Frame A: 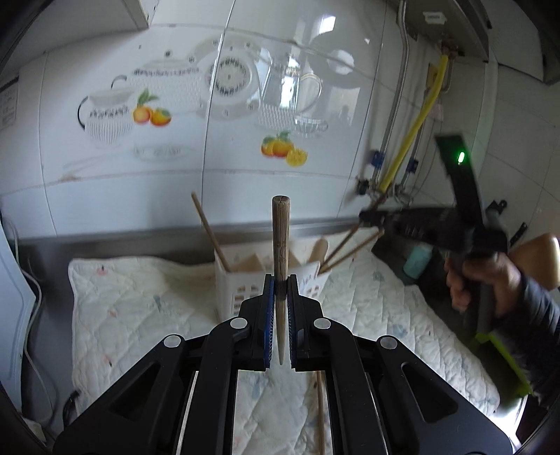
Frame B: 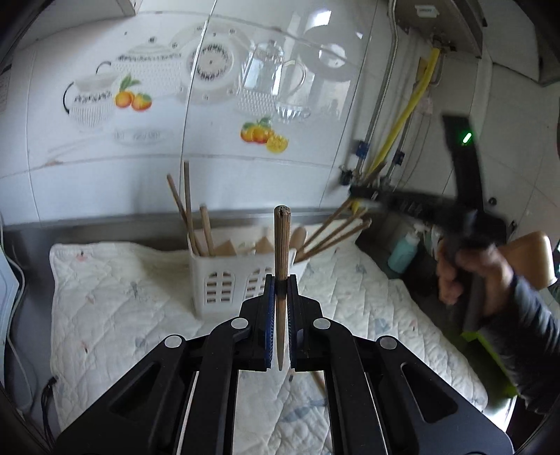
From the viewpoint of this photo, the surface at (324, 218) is 53 cm away.
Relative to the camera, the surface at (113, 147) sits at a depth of 25 cm.
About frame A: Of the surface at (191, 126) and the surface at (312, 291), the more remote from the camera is the surface at (312, 291).
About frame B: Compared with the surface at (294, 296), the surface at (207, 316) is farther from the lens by 22 cm.
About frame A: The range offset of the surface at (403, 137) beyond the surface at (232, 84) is 21 cm.
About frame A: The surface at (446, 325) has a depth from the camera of 40 cm.
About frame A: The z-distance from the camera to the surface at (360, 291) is 48 cm.
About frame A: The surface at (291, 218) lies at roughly 48 cm from the camera.
